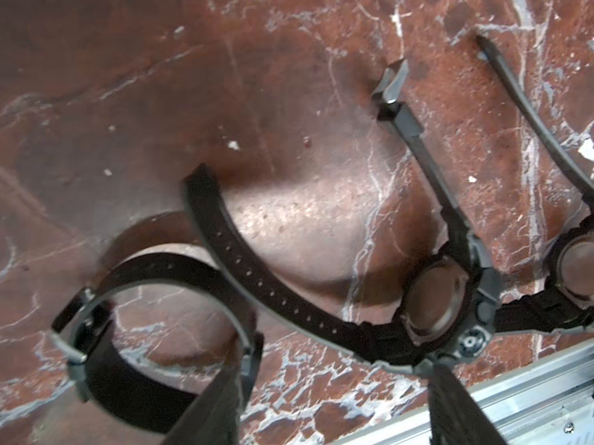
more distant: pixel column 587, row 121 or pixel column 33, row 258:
pixel column 587, row 121
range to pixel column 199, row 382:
17.7 cm
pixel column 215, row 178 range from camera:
13.7 cm
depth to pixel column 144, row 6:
11.0 cm
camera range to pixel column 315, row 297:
17.2 cm
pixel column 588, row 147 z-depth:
17.3 cm
